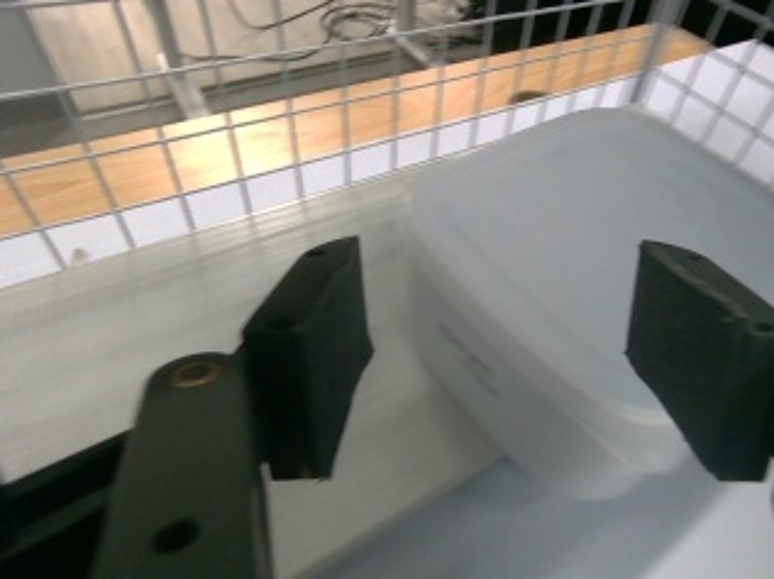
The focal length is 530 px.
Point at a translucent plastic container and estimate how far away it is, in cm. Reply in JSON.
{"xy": [538, 213], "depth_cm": 16.7}
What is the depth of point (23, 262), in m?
0.21
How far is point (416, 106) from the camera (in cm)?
38.8
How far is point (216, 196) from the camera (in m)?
0.26
